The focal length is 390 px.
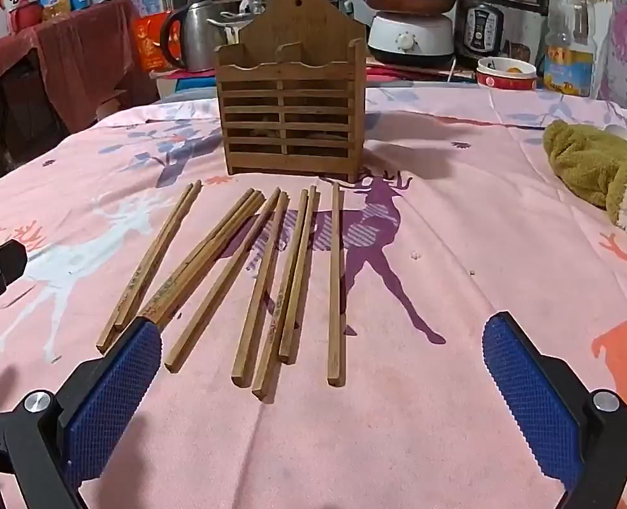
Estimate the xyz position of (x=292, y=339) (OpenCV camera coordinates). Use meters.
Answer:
(-0.012, 0.049, 0.222)

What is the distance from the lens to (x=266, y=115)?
375 millimetres

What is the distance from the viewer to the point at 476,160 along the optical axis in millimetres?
396

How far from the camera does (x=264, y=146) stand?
39.4 centimetres

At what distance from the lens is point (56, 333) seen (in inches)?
8.74

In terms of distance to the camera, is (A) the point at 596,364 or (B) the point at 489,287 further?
(B) the point at 489,287

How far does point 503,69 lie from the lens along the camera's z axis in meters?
0.646

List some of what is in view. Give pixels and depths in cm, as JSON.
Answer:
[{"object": "pink deer-print cloth", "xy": [387, 469], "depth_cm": 15.2}, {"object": "slatted wooden holder", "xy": [292, 106], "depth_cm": 36.0}, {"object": "plush toy", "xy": [623, 182], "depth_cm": 25.7}]

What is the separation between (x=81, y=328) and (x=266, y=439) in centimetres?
15.0

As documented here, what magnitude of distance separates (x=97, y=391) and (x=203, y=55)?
1.175 meters

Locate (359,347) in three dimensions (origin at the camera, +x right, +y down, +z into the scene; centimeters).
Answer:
(2.5, 5.2, 21.3)

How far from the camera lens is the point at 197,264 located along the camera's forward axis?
278 mm

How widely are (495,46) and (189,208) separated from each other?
83.4 centimetres

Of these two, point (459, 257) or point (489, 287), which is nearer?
point (489, 287)

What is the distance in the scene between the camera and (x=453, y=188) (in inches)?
13.67

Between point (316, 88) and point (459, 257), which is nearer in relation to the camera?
point (459, 257)

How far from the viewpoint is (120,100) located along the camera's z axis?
6.345 feet

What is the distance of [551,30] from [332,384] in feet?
2.543
